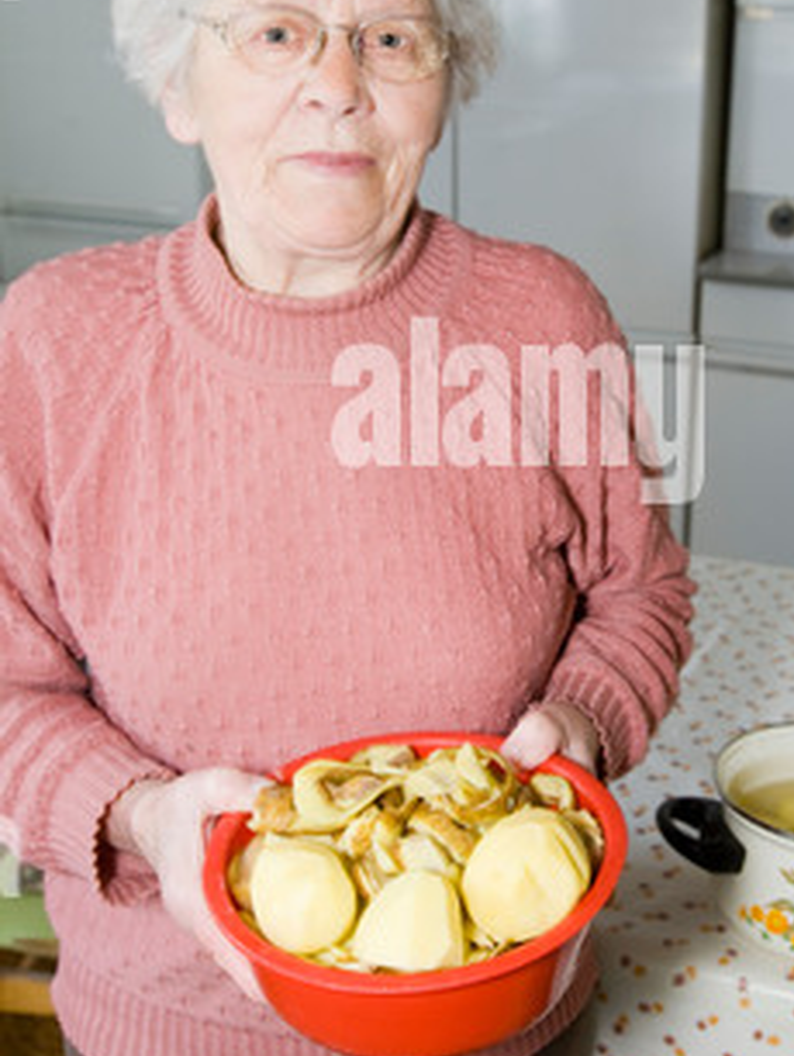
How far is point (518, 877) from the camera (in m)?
0.688
